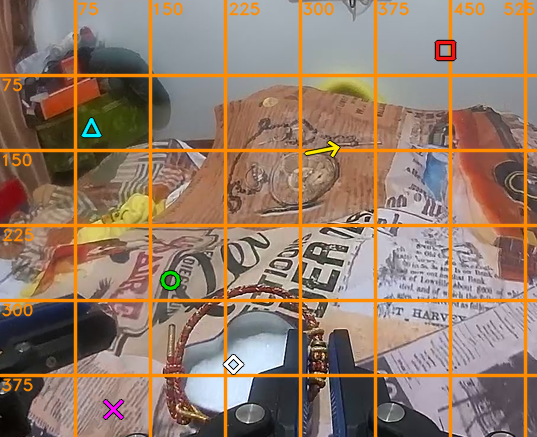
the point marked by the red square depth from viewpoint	119 cm
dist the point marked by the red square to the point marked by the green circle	133 cm
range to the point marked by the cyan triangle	149 cm
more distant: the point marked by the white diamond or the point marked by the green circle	The point marked by the green circle
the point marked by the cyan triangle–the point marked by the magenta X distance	154 cm
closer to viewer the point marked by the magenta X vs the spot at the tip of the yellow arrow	The point marked by the magenta X
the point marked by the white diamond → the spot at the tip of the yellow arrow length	51 cm
